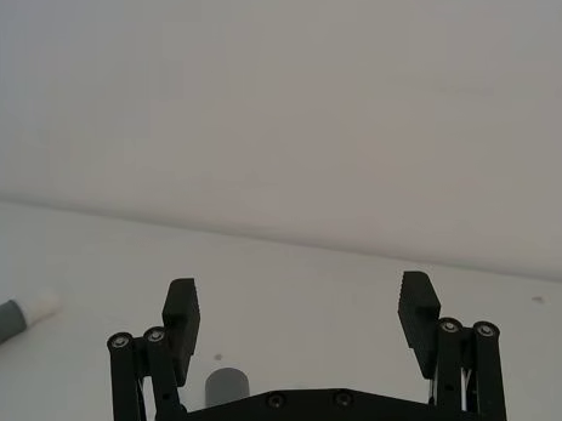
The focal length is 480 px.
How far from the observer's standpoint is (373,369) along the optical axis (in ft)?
1.225

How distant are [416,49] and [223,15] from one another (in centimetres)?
18.7

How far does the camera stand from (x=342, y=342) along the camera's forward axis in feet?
1.325

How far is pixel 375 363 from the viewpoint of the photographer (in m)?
0.380

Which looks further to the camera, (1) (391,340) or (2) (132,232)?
(2) (132,232)

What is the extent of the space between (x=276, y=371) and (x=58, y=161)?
0.407m

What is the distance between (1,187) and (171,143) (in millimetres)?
274

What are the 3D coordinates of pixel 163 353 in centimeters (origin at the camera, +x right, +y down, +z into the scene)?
(-3.6, 4.4, 14.4)

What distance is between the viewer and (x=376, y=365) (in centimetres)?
37.7

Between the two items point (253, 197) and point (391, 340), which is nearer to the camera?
point (391, 340)

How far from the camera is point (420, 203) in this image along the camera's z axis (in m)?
0.509

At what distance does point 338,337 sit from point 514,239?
0.231 m

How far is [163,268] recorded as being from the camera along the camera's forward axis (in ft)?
1.641

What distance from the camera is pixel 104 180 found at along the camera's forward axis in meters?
0.598

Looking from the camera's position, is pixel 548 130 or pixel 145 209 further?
pixel 145 209

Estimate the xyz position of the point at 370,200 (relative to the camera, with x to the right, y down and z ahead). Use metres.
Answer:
(0.097, -0.010, 0.520)

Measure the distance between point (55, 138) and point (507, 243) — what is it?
54.0cm

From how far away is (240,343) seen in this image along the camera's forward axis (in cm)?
40.1

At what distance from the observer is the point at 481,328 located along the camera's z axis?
0.147m

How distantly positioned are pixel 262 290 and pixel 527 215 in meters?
0.281

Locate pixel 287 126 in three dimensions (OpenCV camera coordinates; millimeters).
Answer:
(6, -87, 507)
